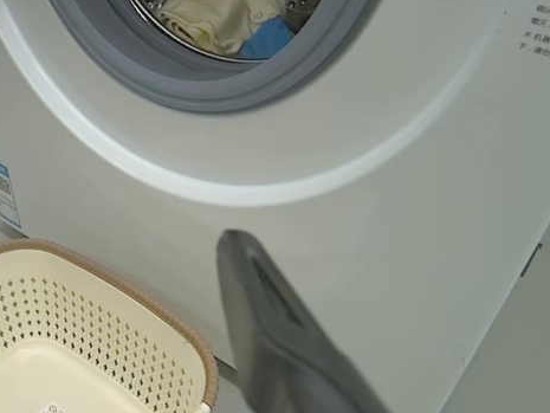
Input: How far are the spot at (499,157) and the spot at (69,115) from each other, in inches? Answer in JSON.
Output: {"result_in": 15.2}
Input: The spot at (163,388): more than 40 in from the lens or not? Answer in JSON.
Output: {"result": false}
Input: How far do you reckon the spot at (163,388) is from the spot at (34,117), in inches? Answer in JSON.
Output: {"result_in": 12.3}
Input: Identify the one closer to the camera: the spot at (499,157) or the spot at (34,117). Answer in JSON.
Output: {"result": "spot at (499,157)"}
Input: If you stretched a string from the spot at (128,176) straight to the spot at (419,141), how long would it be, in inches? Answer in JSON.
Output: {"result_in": 11.0}
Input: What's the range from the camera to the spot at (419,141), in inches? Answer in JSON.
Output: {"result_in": 15.6}
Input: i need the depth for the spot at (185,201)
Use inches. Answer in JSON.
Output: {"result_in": 21.2}
